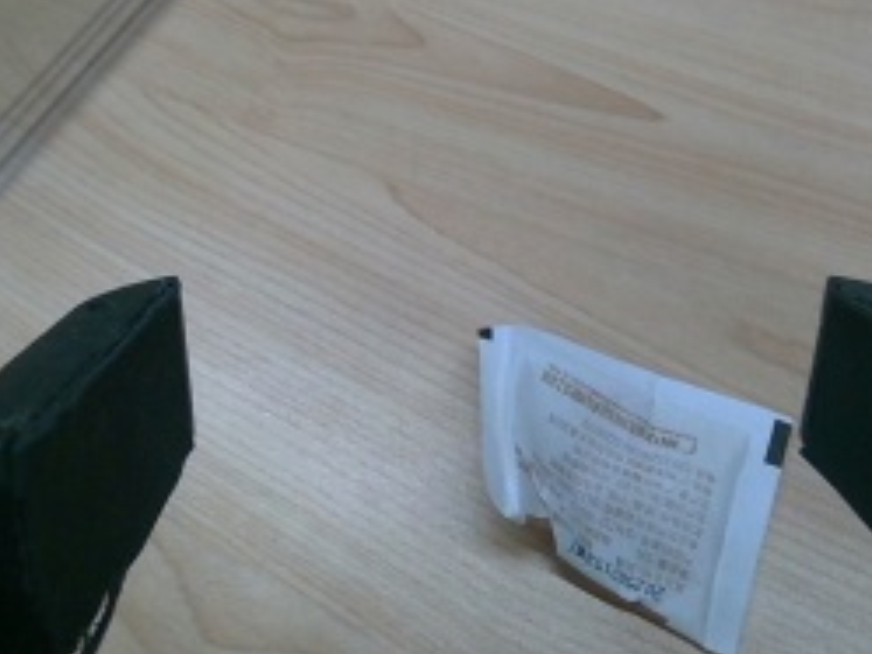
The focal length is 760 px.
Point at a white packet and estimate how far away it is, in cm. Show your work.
Pixel: (639, 459)
Edge pixels: (484, 441), (761, 539)
Size in the image = sqrt((761 - 484)**2 + (539 - 441)**2) = 294 px
Real size ~ 5.7 cm
Distance = focal length * real size / size in the image = 760 * 5.7 / 294 = 14.7 cm
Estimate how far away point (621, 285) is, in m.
0.180
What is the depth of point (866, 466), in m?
0.085
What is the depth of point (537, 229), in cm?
18.9
